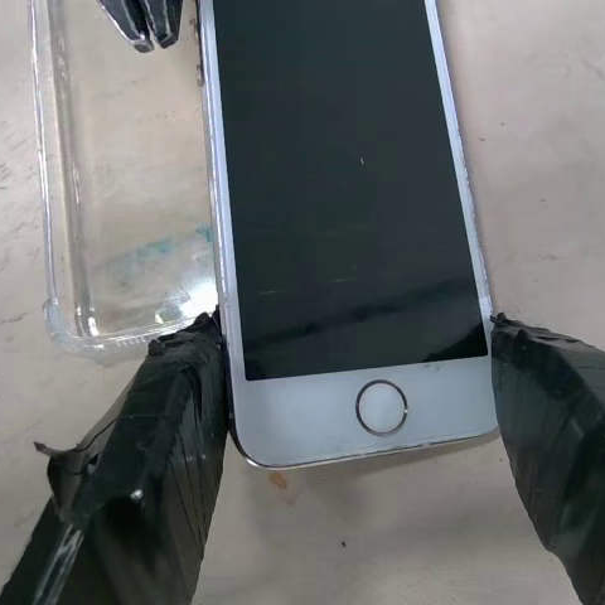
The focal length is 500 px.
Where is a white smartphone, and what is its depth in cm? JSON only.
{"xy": [354, 296], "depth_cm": 10.0}
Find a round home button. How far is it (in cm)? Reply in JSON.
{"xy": [382, 409], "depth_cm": 9.7}
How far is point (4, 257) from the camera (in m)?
0.127
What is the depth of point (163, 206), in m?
0.123
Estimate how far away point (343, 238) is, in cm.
10.2
